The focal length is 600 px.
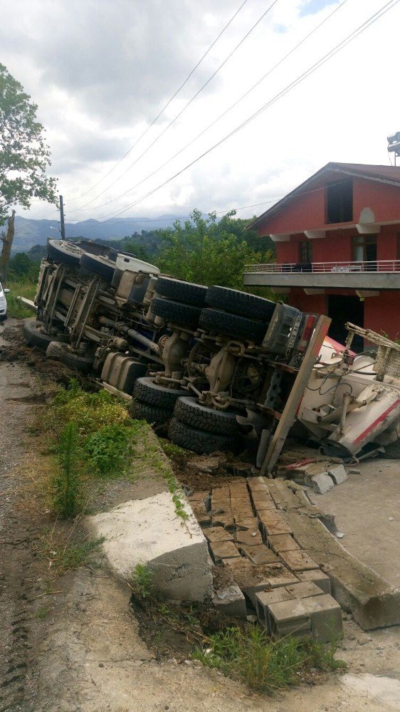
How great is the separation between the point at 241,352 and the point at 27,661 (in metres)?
4.75

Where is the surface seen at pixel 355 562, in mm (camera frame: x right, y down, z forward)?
(1109, 1474, 4254)

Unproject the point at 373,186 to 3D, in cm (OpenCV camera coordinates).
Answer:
(618, -606, 2128)

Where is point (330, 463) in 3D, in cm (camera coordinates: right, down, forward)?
(151, 124, 692)

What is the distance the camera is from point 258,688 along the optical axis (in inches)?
114

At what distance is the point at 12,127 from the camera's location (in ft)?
109

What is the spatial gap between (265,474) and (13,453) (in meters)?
2.73

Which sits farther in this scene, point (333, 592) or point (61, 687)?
point (333, 592)

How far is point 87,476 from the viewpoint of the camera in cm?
492

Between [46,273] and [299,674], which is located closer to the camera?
[299,674]

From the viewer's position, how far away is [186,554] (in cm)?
353

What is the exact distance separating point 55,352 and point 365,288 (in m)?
12.5

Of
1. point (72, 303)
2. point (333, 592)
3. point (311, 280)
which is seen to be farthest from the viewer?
point (311, 280)

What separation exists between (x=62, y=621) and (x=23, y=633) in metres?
0.19

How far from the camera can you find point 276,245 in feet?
92.1

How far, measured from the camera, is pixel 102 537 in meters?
3.81

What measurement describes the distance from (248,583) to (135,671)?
1.24 m

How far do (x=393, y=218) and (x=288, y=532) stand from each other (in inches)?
724

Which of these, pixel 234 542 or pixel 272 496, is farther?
pixel 272 496

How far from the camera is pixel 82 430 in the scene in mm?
6098

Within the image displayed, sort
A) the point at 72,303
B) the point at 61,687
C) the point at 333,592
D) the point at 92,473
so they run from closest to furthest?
1. the point at 61,687
2. the point at 333,592
3. the point at 92,473
4. the point at 72,303

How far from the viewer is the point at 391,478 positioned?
260 inches

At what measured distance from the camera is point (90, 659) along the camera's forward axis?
2746mm
